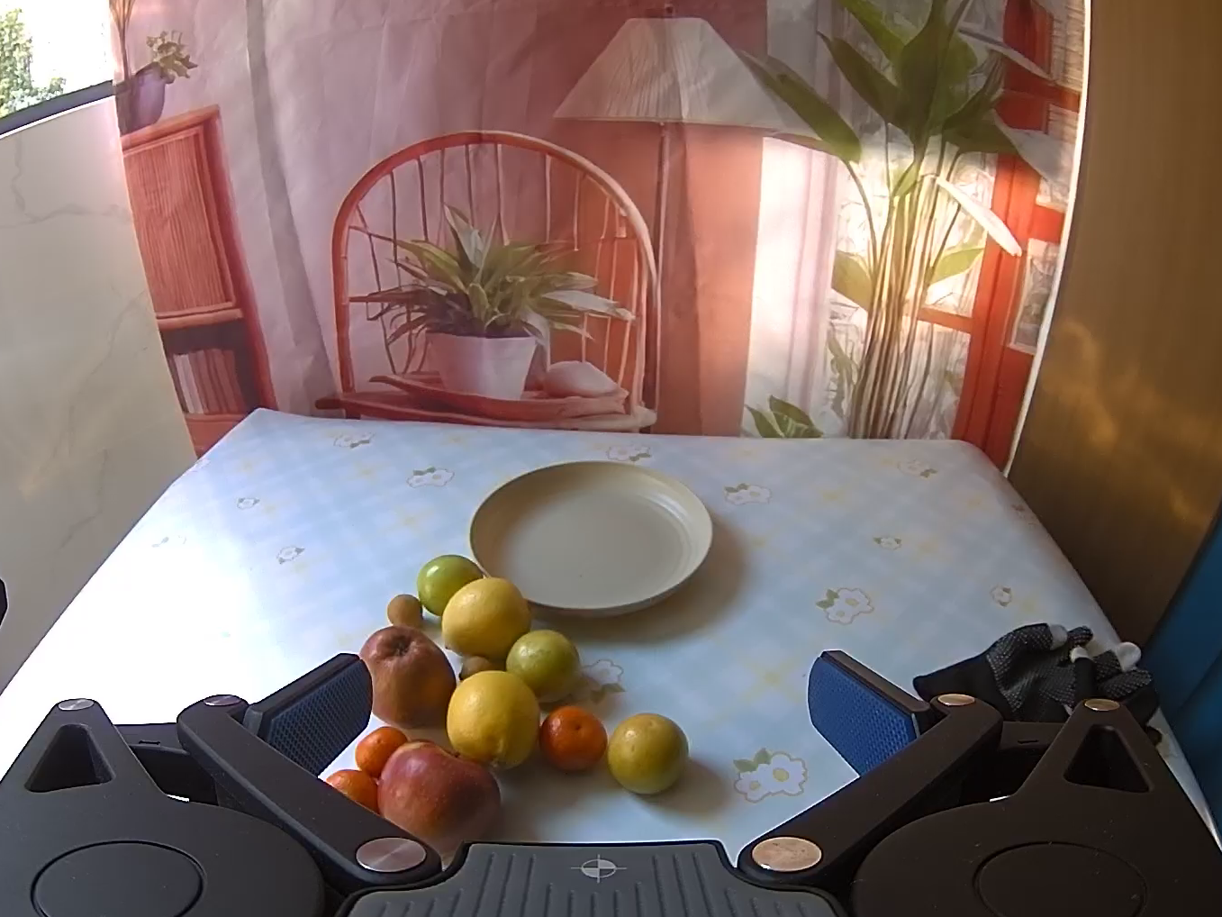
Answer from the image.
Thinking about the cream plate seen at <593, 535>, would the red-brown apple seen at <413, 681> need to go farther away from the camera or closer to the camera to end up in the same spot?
farther

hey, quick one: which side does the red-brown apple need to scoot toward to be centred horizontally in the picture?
right

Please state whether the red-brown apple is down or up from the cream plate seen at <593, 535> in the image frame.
down

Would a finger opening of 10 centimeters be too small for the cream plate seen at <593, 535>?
yep

